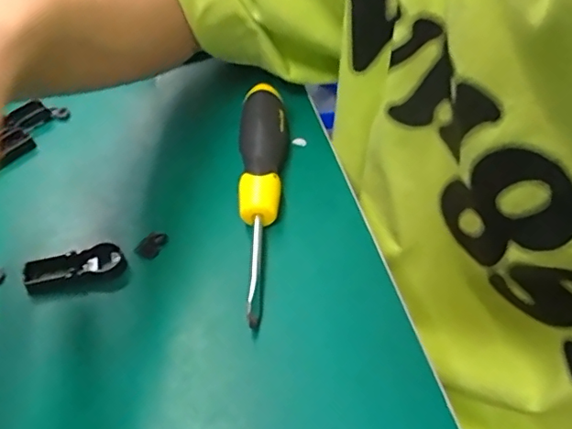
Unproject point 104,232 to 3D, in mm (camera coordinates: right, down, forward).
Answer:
(-110, 11, 326)

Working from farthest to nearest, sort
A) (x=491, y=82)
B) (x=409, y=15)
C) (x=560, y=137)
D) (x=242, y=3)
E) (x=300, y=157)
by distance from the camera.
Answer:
(x=300, y=157)
(x=242, y=3)
(x=409, y=15)
(x=491, y=82)
(x=560, y=137)

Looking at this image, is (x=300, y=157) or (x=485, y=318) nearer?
(x=485, y=318)

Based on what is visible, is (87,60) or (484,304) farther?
(484,304)

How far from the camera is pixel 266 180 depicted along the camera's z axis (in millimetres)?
325

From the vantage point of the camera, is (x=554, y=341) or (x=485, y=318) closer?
(x=554, y=341)

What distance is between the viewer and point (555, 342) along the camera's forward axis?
30.0 centimetres

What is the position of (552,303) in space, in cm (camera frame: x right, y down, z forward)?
(14.4, 4.8, 29.0)

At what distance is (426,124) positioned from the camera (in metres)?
0.318

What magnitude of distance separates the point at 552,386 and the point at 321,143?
208mm

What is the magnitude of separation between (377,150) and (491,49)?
0.107 metres

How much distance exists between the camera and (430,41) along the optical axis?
0.289 meters

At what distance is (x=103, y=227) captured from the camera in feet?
1.079

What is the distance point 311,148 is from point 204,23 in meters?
0.109

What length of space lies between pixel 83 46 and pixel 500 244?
23.0cm

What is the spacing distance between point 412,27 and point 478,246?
12.9 cm

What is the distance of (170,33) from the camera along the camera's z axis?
1.075ft

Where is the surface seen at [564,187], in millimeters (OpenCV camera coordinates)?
(122, -12, 235)

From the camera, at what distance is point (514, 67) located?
237 mm

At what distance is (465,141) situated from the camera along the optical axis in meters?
0.281

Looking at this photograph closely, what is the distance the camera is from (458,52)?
10.46 inches

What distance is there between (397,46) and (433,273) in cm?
15.3

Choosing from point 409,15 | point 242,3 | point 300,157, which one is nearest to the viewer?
point 409,15
